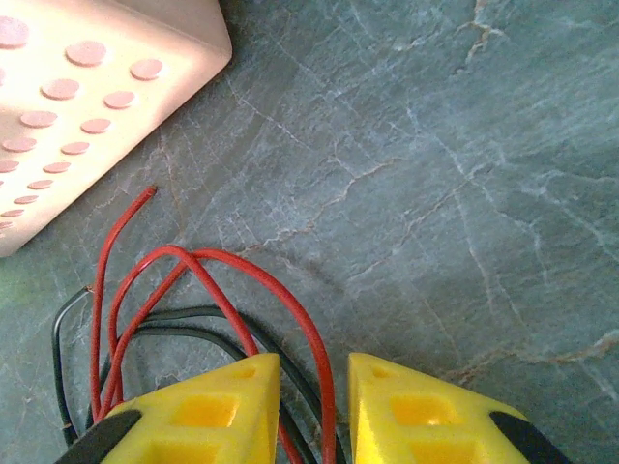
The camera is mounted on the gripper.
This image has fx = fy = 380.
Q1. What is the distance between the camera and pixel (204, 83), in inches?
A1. 4.5 inches

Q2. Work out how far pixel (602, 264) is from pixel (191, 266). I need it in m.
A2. 0.108 meters

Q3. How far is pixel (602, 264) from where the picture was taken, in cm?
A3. 7.1 centimeters

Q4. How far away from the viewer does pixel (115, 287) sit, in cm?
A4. 16.0 centimeters

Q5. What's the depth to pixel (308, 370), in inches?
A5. 4.3 inches

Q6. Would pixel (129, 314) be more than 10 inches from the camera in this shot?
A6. no

